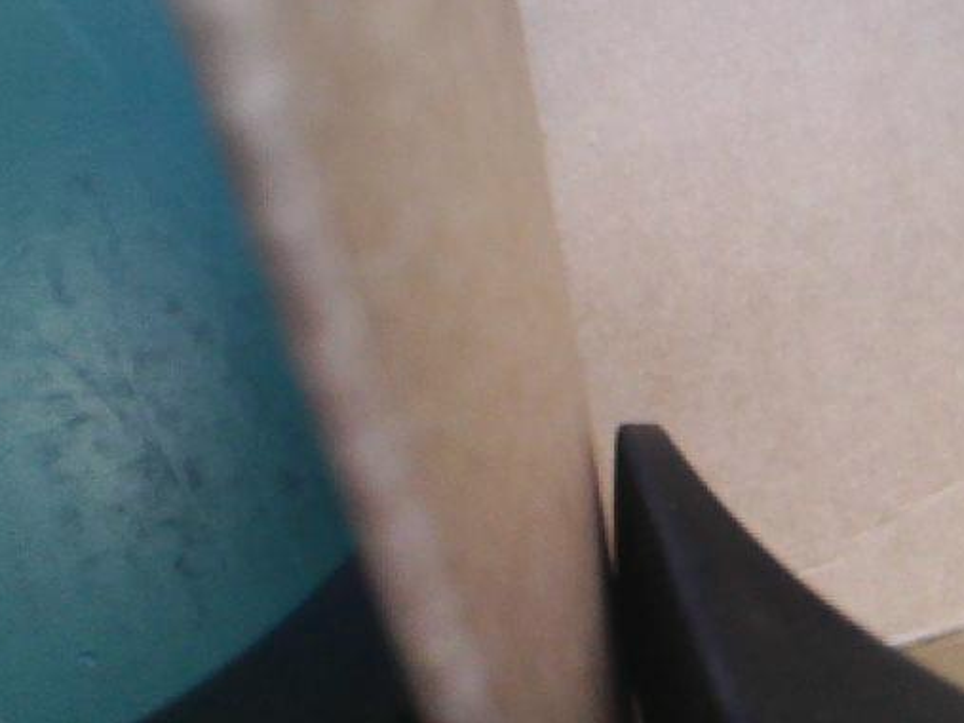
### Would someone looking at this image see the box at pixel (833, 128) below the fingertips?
Nope.

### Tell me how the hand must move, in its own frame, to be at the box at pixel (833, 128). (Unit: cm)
5.2 cm to the right, then 3.3 cm up, then 6.5 cm forward.

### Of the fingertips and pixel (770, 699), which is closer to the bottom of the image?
Pixel (770, 699).

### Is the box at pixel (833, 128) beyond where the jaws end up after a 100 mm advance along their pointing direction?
Nope.

